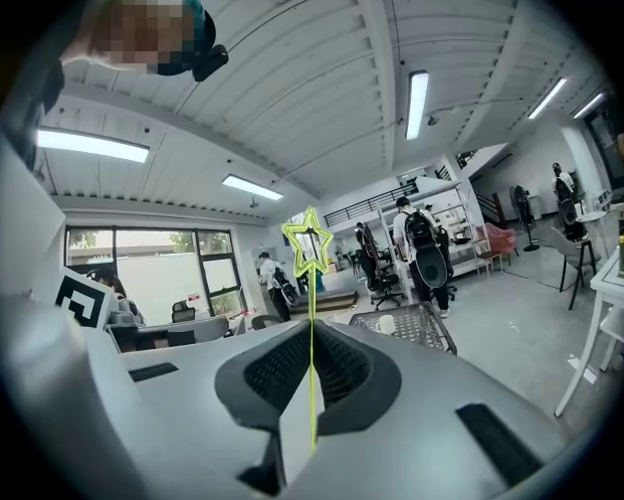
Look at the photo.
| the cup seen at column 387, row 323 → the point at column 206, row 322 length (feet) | 3 |
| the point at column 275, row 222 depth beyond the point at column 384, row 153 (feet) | 6 |
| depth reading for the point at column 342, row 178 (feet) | 11 |
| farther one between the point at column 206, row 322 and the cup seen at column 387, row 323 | cup seen at column 387, row 323 |
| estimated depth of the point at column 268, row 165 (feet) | 7 |
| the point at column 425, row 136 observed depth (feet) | 7 |
